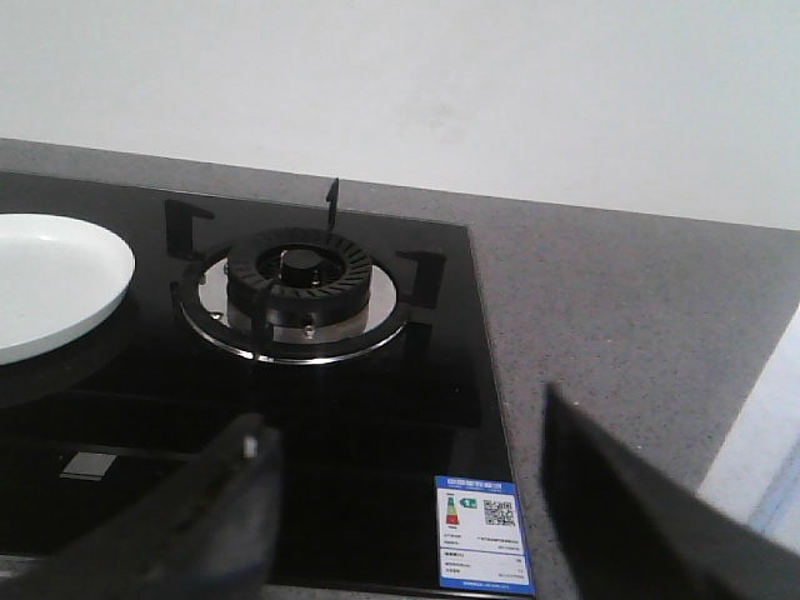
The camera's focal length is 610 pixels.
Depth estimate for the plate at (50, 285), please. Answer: 44.7 cm
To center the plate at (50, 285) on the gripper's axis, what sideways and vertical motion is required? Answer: 25.4 cm to the left / 8.6 cm down
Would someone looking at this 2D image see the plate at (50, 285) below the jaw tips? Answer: no
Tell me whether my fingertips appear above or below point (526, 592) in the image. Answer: above
